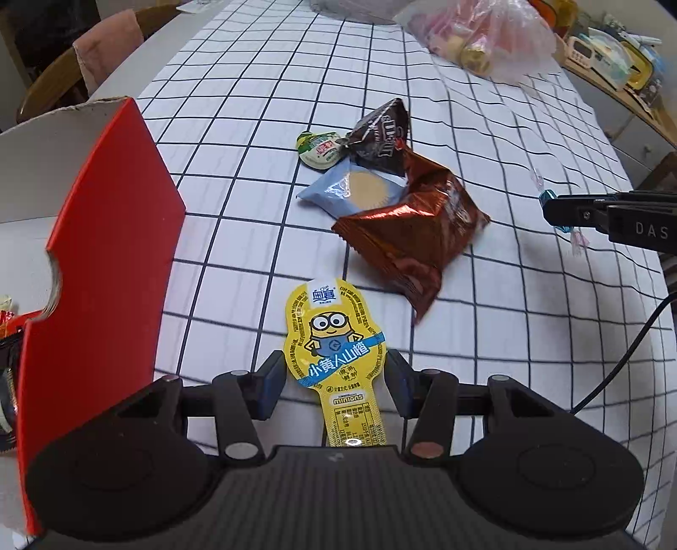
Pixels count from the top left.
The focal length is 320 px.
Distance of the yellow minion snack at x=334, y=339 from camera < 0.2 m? Yep
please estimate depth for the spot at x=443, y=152 Around 0.265 m
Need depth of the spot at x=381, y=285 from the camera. Around 0.208 m
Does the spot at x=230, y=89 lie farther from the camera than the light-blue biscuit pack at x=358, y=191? Yep
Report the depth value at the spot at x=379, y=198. Around 0.216 m
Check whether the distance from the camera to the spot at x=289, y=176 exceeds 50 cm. Nope
